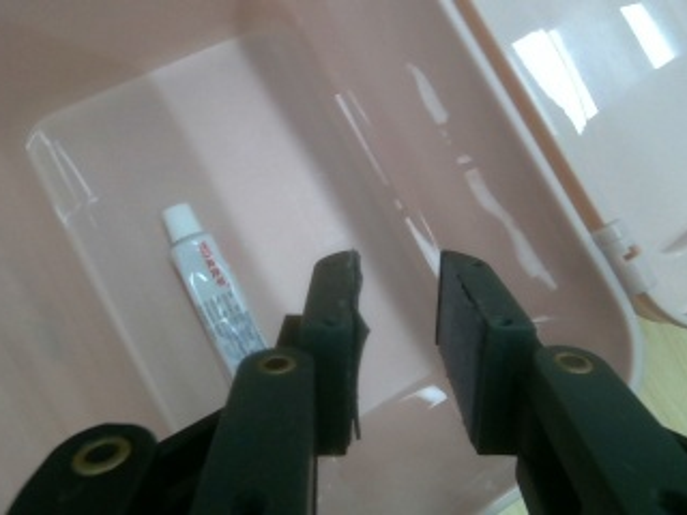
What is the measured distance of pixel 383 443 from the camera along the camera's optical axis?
0.23 meters

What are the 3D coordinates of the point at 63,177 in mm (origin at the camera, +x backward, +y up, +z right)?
(-230, 39, -137)

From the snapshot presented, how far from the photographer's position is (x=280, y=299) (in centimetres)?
23.6

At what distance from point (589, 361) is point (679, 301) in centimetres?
24.7

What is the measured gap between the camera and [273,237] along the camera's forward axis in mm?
240

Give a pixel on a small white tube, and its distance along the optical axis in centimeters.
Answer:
(213, 299), 22.7 centimeters

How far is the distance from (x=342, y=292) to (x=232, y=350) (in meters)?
0.15

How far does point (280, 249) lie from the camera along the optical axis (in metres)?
0.24

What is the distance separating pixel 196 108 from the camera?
0.790ft

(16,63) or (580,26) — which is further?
(580,26)

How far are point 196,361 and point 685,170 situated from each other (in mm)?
302

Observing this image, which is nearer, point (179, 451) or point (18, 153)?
point (179, 451)

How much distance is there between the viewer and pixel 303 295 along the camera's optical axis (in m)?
0.24

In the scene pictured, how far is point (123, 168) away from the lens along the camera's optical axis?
0.23 meters

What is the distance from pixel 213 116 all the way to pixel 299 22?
0.07 metres

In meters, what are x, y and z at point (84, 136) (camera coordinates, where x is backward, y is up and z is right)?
(-0.233, 0.060, -0.128)

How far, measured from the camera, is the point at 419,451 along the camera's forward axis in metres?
0.24

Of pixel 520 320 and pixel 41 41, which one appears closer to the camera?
pixel 520 320
